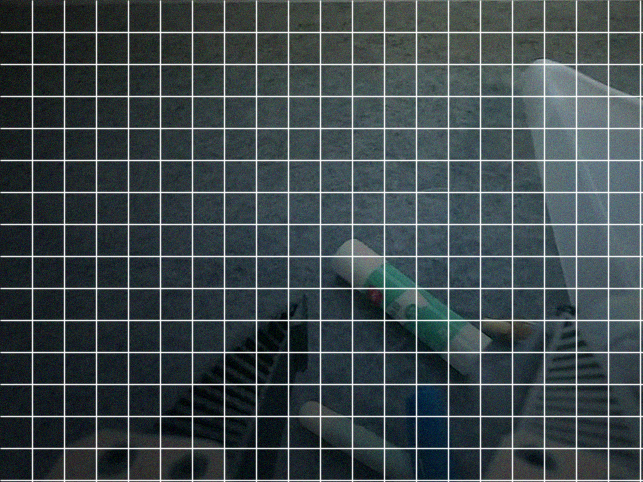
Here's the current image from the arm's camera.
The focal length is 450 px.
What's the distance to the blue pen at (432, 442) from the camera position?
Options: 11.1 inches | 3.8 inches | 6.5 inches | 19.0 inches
6.5 inches

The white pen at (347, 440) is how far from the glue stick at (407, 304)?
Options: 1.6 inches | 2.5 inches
2.5 inches

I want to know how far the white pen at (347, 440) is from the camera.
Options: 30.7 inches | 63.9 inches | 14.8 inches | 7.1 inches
7.1 inches

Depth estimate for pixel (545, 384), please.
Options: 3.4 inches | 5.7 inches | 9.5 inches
3.4 inches

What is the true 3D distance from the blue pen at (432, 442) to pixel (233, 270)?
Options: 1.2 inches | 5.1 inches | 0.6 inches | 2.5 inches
5.1 inches

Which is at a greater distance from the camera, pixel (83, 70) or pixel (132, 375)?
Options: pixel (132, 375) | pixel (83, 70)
pixel (83, 70)

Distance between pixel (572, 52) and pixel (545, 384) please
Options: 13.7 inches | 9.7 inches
13.7 inches

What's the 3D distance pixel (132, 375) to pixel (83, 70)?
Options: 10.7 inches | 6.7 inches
10.7 inches

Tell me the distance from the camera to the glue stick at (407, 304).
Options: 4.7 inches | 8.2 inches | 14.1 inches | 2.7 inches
8.2 inches

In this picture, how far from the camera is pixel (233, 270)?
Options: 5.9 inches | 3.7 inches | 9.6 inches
9.6 inches

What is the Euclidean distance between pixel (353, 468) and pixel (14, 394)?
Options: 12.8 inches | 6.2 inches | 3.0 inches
6.2 inches

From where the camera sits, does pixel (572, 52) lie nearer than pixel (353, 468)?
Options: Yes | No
No

